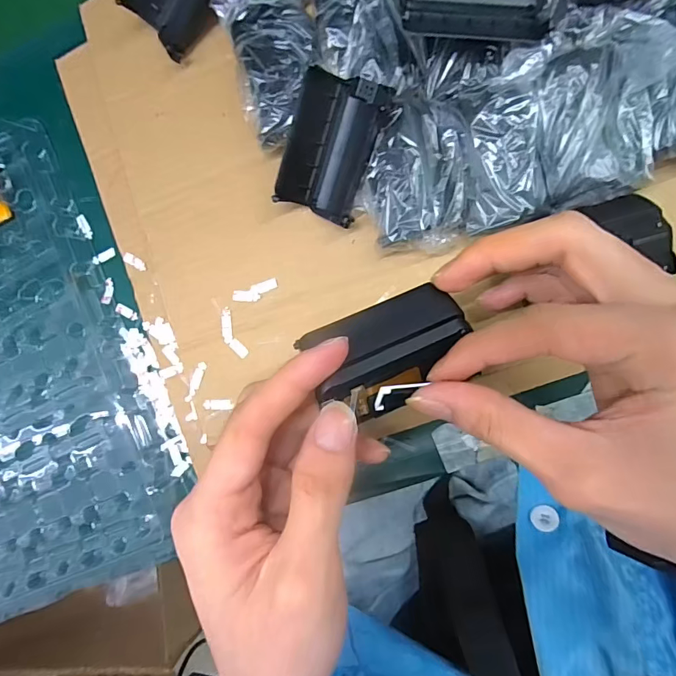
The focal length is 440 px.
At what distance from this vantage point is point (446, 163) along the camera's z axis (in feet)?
0.756

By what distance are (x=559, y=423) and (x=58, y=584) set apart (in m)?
0.314

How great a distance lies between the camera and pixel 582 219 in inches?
6.21

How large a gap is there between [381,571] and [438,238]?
280 millimetres

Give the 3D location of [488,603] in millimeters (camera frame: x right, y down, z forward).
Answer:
(105, 186, 309)

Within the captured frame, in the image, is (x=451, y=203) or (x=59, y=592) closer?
(x=451, y=203)

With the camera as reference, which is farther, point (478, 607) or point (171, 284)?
point (478, 607)

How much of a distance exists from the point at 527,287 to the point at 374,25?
0.518 feet

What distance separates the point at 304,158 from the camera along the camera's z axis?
9.61 inches

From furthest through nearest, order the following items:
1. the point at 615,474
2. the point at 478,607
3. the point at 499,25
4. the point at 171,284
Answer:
the point at 478,607 > the point at 171,284 > the point at 499,25 > the point at 615,474

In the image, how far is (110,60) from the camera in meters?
0.280

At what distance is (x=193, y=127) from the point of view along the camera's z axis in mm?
274

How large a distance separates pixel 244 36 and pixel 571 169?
0.189 meters

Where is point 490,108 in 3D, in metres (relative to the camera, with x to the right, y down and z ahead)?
(0.075, -0.114, 0.218)

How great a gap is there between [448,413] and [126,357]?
22.0 cm

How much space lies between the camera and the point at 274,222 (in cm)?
26.3

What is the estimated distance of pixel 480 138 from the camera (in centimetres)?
22.1

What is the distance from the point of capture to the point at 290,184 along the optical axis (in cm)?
24.7

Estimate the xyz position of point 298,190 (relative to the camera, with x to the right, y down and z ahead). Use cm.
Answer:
(-2.3, -8.4, 25.0)

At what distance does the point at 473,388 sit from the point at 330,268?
126 millimetres

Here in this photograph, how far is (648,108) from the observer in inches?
8.39

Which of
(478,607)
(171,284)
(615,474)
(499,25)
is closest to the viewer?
(615,474)

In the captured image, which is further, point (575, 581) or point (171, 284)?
point (575, 581)
